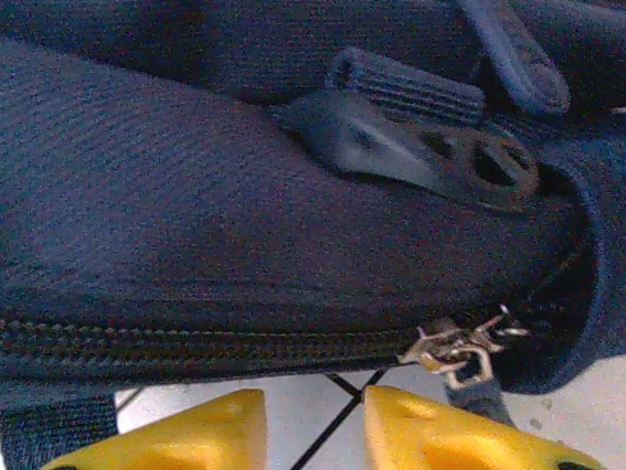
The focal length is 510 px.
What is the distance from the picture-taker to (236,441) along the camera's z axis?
2.82 inches

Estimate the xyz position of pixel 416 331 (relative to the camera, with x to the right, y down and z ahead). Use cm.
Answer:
(1.7, 1.6, 8.6)

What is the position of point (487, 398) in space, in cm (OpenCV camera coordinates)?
(3.1, 2.9, 9.0)

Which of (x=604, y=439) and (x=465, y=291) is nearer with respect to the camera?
(x=465, y=291)

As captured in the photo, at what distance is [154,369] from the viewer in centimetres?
7.1

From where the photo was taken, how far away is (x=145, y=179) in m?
0.069

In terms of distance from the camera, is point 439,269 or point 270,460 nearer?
point 439,269

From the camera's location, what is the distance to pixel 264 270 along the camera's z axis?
7.3 cm

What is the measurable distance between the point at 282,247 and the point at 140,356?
0.082ft

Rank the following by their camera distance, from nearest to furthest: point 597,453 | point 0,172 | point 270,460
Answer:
point 0,172 → point 597,453 → point 270,460

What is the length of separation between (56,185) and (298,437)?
0.181 meters

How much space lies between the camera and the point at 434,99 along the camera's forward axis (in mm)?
89

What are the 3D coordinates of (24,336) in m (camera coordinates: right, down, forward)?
(-0.038, 0.013, 0.066)

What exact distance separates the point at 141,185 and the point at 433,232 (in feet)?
0.150

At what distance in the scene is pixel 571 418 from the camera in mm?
188

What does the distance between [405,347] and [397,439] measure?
0.061 ft

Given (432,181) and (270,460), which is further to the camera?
(270,460)

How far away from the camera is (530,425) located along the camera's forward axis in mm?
191

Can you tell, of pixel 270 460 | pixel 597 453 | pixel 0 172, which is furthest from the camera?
pixel 270 460

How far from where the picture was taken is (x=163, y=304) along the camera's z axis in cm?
6.8

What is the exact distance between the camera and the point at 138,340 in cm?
6.9

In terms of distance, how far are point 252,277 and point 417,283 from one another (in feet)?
0.089
